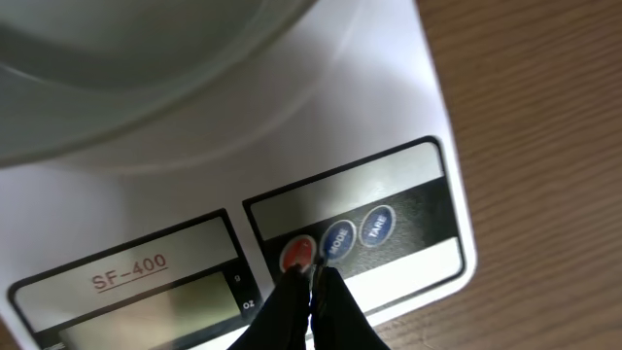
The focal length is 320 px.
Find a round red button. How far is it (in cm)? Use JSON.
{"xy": [295, 254], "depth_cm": 10.6}
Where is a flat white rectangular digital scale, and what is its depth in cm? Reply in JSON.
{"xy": [127, 203], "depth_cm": 9.4}
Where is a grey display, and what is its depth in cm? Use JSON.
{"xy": [146, 311], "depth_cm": 10.1}
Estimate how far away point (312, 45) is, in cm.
9.6
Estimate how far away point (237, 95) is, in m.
0.095
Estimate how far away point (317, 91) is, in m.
0.098
